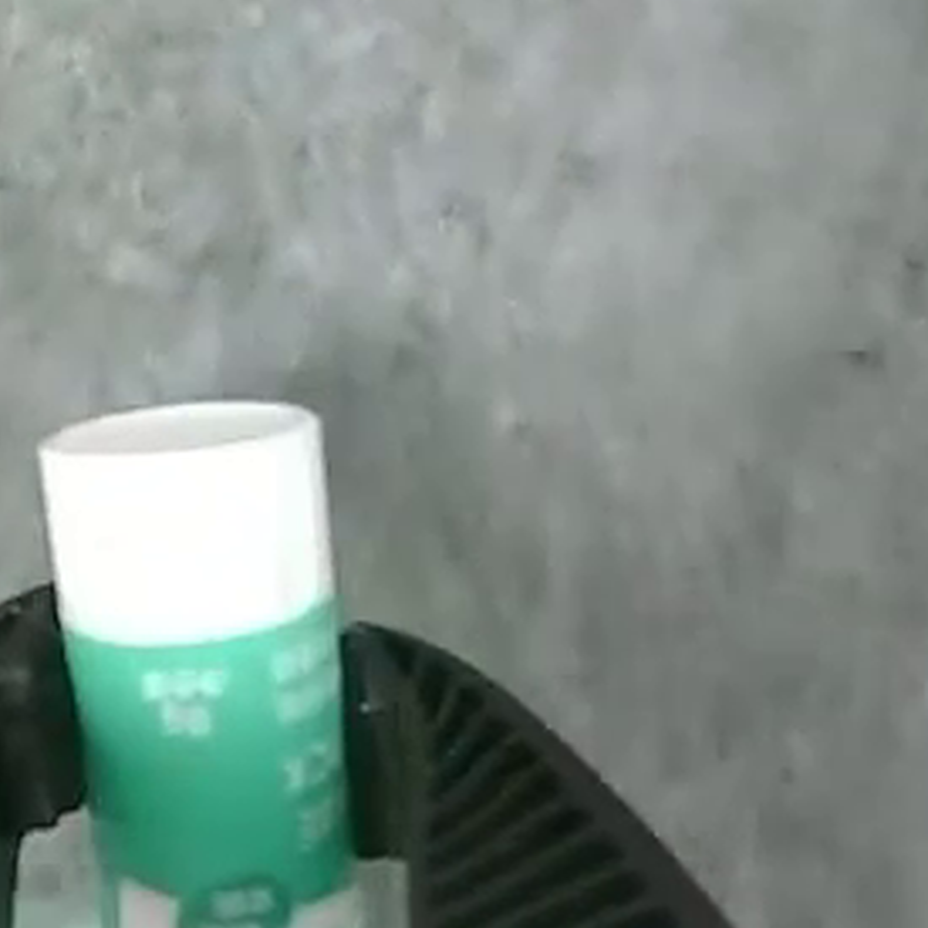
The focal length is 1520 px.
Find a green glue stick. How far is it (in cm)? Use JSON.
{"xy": [227, 845], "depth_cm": 11.6}
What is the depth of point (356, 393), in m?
0.145
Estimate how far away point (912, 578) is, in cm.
15.9
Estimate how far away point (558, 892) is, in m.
0.097
